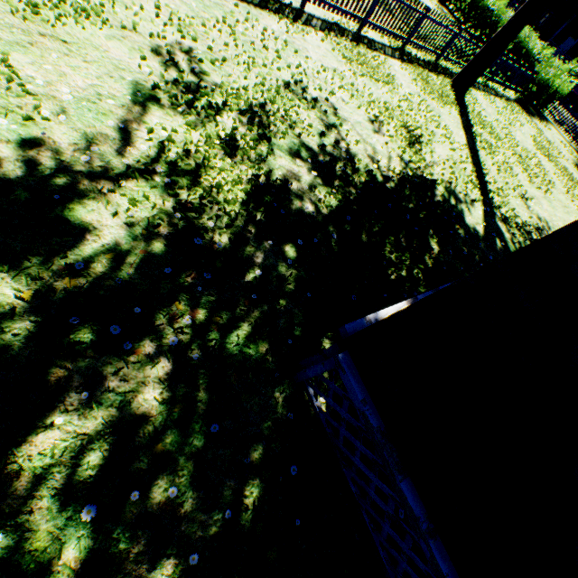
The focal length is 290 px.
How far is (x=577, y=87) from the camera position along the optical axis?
26.3m

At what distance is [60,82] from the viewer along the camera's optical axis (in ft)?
12.2

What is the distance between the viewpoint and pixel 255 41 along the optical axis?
6.50 metres

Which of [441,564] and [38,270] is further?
[38,270]

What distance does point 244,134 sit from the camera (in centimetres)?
483

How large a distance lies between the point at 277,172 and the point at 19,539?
492cm

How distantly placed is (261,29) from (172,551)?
9456 millimetres

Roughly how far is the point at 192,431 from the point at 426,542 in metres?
2.03

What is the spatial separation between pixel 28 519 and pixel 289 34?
32.7 feet

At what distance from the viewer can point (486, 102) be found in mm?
13883

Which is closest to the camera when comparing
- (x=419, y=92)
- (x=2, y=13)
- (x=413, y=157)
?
(x=2, y=13)

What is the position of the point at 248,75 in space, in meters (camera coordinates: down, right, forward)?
(-4.25, -0.80, 5.75)

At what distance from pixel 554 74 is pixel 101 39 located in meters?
24.1

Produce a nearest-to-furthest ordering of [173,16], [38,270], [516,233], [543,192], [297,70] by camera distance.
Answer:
[38,270], [173,16], [297,70], [516,233], [543,192]

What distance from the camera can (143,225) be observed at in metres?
3.35

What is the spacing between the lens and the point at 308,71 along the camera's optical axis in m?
6.98

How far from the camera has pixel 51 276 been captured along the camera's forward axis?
272cm

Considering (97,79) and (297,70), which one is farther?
(297,70)

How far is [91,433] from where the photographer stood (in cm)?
235

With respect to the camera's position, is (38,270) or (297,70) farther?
(297,70)

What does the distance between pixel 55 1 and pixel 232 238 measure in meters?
4.59

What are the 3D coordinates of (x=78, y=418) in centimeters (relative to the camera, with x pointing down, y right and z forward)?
(106, -172, 236)

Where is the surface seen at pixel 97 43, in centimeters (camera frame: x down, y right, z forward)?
(-367, -286, 432)
